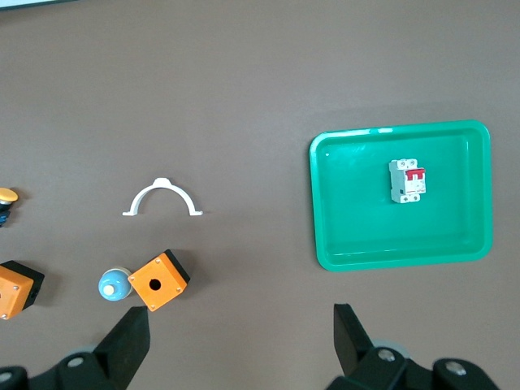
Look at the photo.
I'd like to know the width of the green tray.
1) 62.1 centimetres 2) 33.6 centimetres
2) 33.6 centimetres
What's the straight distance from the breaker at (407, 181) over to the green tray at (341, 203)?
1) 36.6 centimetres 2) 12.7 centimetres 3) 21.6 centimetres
2) 12.7 centimetres
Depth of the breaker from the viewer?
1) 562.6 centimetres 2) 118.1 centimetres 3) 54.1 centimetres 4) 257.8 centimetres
3) 54.1 centimetres
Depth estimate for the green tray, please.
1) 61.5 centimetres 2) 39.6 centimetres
1) 61.5 centimetres
